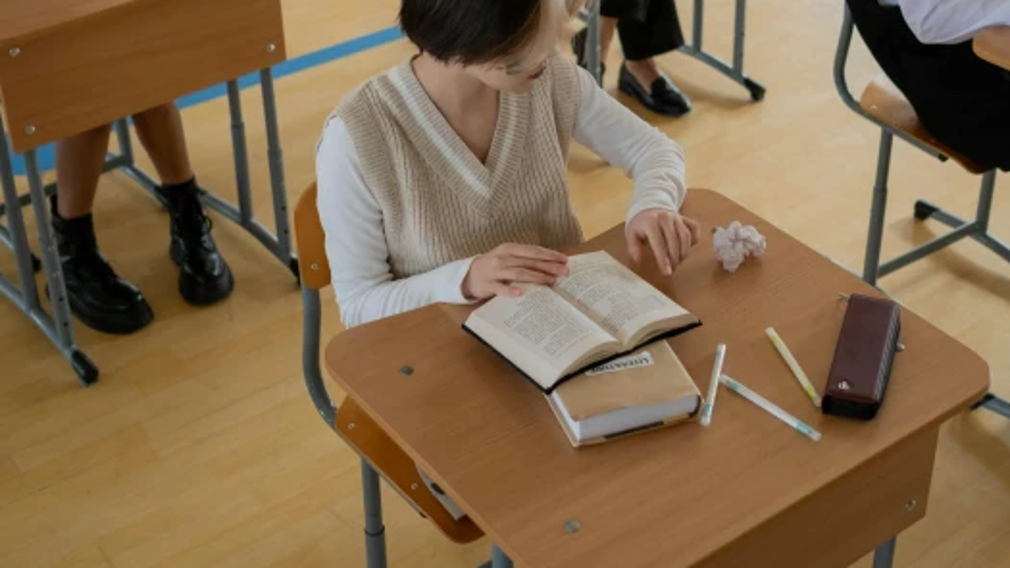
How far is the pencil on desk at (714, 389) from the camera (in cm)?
174.5
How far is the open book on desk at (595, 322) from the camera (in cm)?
176.9
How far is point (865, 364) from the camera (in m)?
1.74
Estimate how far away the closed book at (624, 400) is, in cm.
165.7
